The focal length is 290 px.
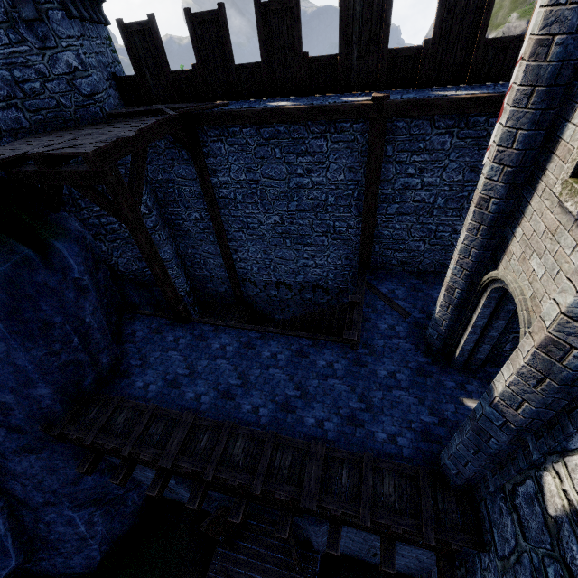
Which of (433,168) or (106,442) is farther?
(433,168)

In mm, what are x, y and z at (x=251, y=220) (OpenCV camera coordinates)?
(-1288, -2343, 9930)

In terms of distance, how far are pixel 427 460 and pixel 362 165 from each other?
7.05 meters

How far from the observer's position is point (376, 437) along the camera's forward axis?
598 centimetres

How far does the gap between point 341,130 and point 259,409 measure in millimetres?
7161

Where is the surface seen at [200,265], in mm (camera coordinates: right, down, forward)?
(-3671, -998, 12047)

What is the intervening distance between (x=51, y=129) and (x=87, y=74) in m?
1.66

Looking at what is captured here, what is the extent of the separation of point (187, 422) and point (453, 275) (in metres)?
6.54

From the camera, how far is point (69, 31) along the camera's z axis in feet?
21.0

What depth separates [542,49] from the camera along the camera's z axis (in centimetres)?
344

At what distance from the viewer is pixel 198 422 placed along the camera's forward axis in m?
6.54

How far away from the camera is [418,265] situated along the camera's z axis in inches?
373

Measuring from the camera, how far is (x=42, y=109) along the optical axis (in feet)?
22.9

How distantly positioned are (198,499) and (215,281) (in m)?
8.06

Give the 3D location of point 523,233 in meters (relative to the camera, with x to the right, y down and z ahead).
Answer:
(3.51, -0.83, 4.33)

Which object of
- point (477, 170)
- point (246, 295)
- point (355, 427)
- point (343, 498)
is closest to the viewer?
point (343, 498)

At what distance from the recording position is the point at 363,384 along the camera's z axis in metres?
6.88

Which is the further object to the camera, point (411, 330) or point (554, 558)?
point (411, 330)

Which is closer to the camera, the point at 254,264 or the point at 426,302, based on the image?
the point at 426,302

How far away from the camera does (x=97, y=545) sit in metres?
8.89

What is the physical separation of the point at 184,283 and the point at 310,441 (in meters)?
7.82

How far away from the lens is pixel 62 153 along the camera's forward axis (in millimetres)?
5531

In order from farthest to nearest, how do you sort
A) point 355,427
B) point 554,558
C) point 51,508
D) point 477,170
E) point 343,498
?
point 51,508
point 477,170
point 355,427
point 343,498
point 554,558
